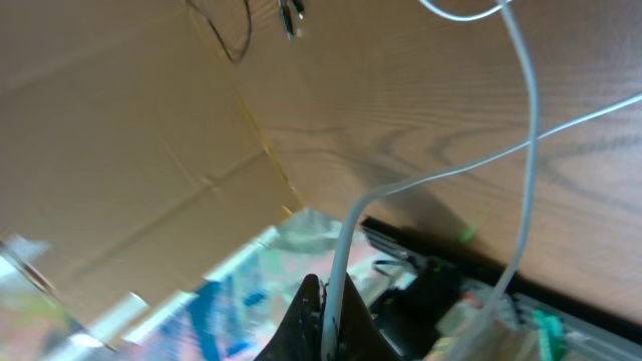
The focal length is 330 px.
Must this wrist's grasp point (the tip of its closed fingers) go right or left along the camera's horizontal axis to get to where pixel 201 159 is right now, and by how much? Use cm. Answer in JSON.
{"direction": "left", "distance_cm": 29.2}

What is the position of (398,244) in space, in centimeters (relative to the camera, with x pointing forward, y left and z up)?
(53.3, -13.2, -10.7)

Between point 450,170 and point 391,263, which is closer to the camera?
point 450,170

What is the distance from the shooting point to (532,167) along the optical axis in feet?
0.91

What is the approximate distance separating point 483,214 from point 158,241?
72.9cm

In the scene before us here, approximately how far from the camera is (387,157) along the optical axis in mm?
457

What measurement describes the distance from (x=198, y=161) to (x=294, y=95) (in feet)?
1.19

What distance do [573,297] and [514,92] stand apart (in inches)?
9.15

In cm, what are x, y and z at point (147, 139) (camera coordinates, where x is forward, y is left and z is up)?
(74.9, 39.3, 9.0)

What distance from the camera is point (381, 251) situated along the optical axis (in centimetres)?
61.9

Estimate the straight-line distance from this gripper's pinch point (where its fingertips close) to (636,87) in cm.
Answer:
23.4

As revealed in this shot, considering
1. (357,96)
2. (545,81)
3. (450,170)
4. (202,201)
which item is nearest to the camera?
(545,81)

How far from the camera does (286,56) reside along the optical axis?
517mm

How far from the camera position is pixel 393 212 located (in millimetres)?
533

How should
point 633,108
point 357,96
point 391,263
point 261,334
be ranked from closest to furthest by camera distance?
point 633,108 < point 357,96 < point 391,263 < point 261,334

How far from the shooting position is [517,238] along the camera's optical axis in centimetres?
34.6

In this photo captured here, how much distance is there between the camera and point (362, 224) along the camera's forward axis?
2.091 feet

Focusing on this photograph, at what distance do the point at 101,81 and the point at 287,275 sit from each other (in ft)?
2.29

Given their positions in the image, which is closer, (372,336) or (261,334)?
(372,336)

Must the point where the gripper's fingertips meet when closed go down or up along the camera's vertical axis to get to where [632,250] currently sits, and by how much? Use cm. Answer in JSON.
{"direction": "down", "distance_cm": 2.1}

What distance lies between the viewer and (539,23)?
21.4cm

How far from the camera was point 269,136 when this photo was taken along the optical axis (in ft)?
2.75

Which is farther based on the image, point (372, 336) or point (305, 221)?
point (305, 221)

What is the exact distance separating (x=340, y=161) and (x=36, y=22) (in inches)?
25.50

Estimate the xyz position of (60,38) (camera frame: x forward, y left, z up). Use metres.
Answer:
(0.646, 0.516, 0.281)

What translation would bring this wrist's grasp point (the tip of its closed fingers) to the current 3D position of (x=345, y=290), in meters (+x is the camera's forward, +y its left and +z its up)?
(-0.013, -0.007, 0.007)

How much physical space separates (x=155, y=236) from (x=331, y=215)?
433 mm
